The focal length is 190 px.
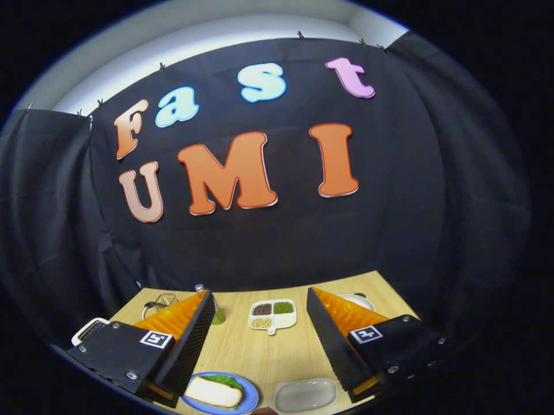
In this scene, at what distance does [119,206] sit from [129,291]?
0.64m

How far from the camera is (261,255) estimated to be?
705mm

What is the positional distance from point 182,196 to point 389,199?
79.8cm

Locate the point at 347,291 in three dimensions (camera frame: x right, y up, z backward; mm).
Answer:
(255, -334, -576)

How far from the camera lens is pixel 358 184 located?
0.61m

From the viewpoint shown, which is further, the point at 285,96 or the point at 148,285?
the point at 148,285

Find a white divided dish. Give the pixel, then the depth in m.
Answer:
(273, 315), 0.508 m

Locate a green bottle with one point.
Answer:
(217, 316)

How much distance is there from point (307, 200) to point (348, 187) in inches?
6.09

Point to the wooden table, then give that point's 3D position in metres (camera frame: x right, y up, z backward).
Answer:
(259, 351), at (-0.034, -0.439, -0.359)

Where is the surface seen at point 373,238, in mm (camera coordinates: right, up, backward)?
(365, -130, -642)

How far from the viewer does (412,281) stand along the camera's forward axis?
0.64 meters

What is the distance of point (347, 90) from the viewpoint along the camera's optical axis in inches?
21.46

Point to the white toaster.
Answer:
[89, 330]

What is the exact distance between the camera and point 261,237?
0.69 meters

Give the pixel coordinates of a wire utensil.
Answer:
(164, 300)

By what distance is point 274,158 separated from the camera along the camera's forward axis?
618 millimetres

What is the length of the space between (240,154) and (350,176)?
15.09 inches

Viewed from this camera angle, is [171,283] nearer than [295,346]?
No

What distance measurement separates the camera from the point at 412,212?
599 millimetres

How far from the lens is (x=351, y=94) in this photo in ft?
1.78

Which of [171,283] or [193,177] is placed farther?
[171,283]

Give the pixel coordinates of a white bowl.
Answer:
[358,300]
